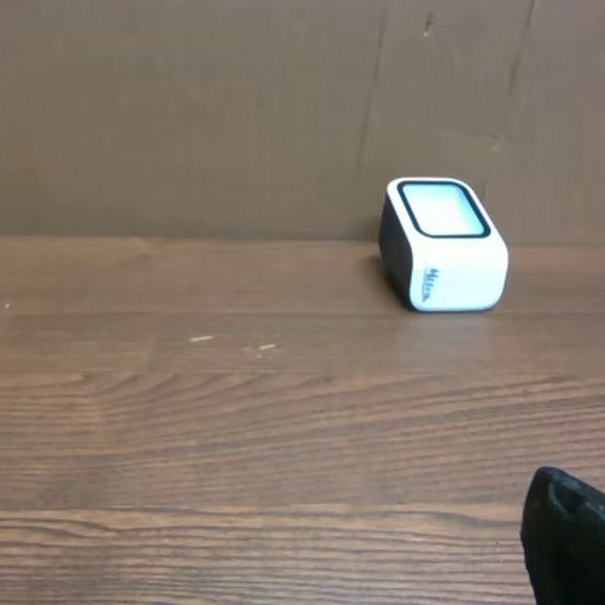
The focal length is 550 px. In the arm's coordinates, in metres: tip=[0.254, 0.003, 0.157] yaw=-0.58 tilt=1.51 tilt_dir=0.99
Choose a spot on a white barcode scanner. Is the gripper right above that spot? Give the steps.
White barcode scanner: at (441, 242)
Where the gripper would land: below the image
Gap right in the image ≈ 0.191 m
Gap up in the image ≈ 0.378 m
Image right, in the arm's axes = (cos(yaw), sin(yaw)) = (cos(-0.58), sin(-0.58)) = (0.836, -0.548)
Image up, in the arm's axes = (-sin(yaw), cos(yaw)) = (0.548, 0.836)
Move = gap right * image right + gap up * image up = 0.191 * (0.836, -0.548) + 0.378 * (0.548, 0.836) = (0.367, 0.211) m
Goal = tip + move = (0.254, 0.003) + (0.367, 0.211) = (0.621, 0.214) m
Length of the move = sqrt(0.367^2 + 0.211^2) = 0.423 m
Lined up (within 0.02 m)? 0.423 >= 0.02, so no
